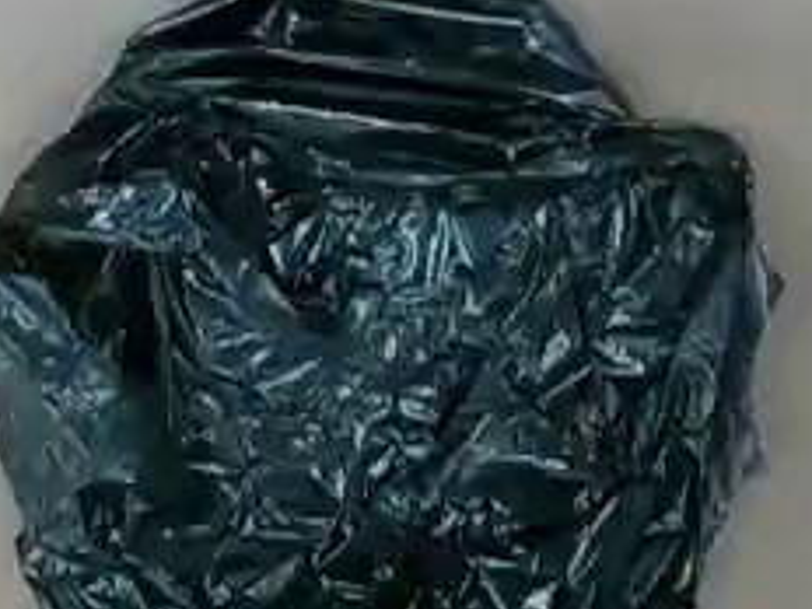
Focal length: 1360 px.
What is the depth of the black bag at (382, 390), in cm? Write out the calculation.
Real size ≈ 33.0 cm
Opposite edges: (44, 154), (690, 605)
Apparent size = sqrt((690 - 44)^2 + (605 - 154)^2) = 788 px
Distance = focal length * real size / apparent size = 1360 * 33.0 / 788 = 57.0 cm
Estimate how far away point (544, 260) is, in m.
0.579
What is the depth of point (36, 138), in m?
0.570
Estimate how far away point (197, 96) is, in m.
0.532
